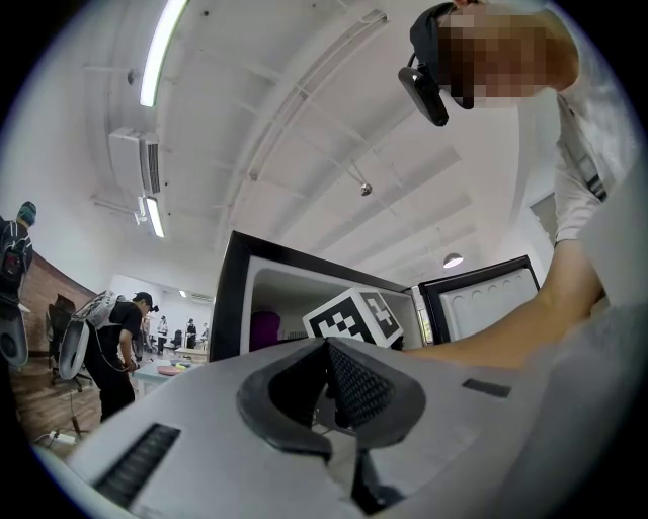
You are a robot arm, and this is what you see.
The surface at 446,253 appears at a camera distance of 13.3 feet.
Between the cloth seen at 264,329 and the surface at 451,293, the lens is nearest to the cloth seen at 264,329.
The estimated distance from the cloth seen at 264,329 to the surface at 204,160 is 10.1 feet.
